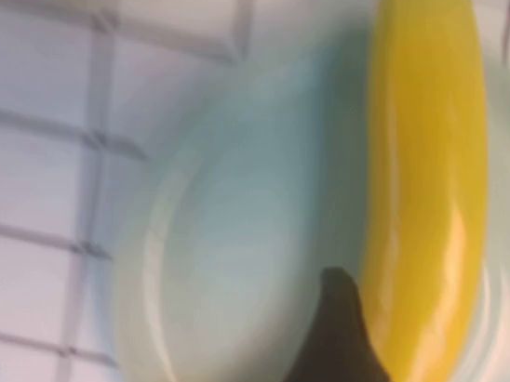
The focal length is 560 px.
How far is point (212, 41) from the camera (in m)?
0.21
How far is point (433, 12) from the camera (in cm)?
17.0
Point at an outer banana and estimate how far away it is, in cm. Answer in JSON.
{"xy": [428, 148], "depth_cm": 17.0}
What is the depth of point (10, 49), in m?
0.21
